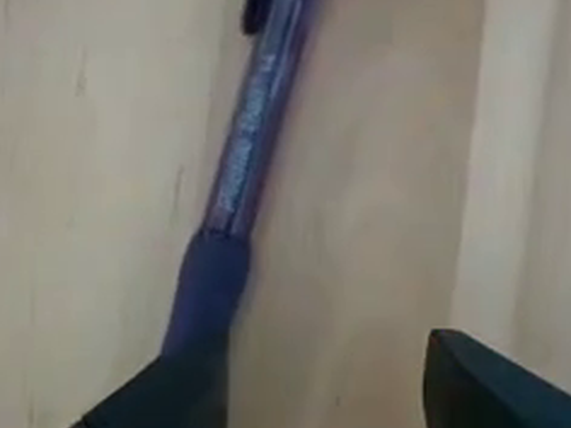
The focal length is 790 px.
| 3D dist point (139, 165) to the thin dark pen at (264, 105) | 2.5 centimeters |
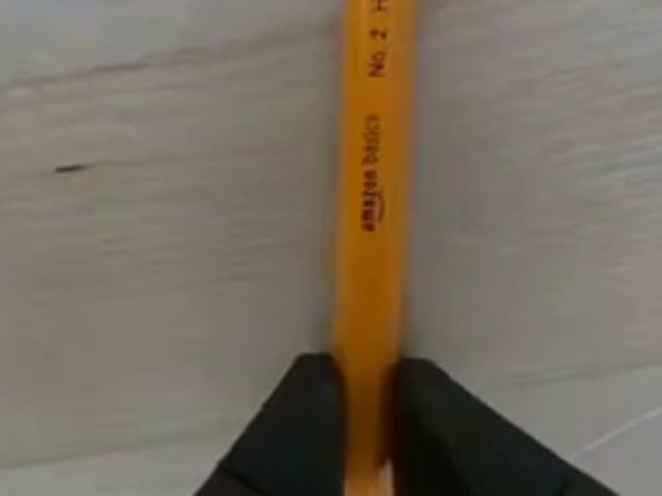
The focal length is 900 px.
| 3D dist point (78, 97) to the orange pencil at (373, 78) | 3.4 centimeters |
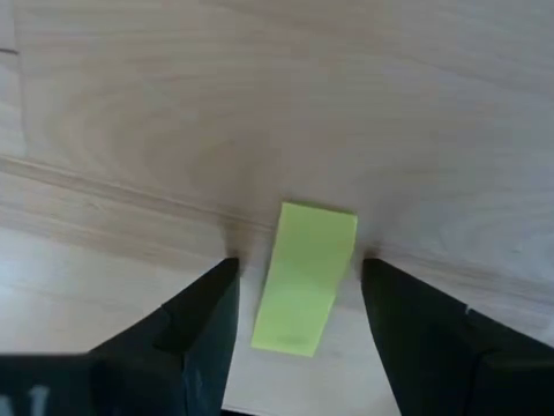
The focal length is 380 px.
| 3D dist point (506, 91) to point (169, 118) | 7.4 centimeters |
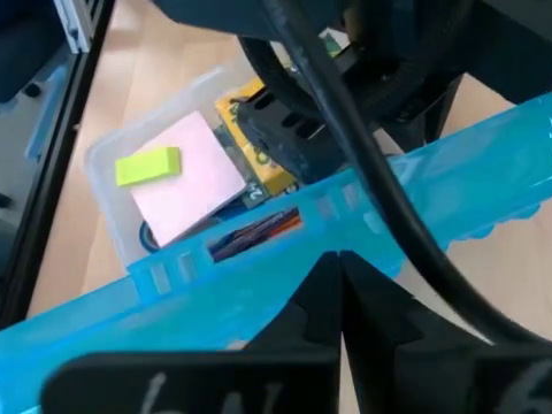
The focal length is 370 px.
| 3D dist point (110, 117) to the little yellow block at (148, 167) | 11.1 centimeters |
